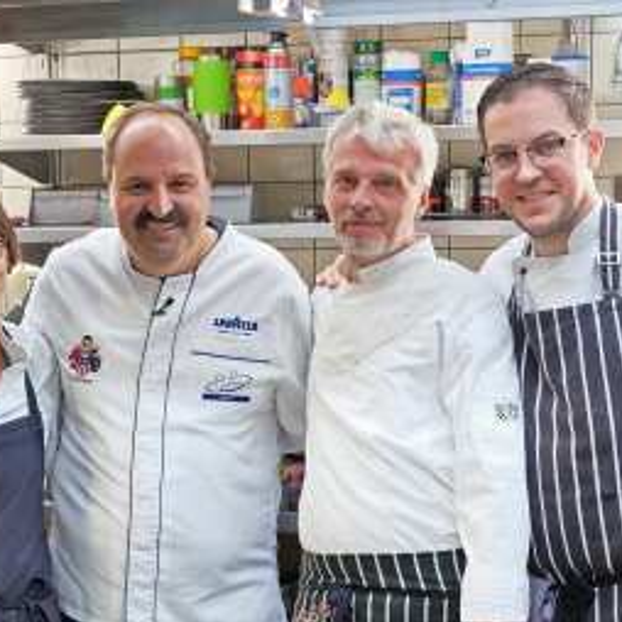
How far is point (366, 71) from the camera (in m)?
3.547
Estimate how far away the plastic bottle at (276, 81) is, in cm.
359.0
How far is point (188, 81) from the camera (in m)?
3.766
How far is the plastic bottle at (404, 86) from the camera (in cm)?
349.8
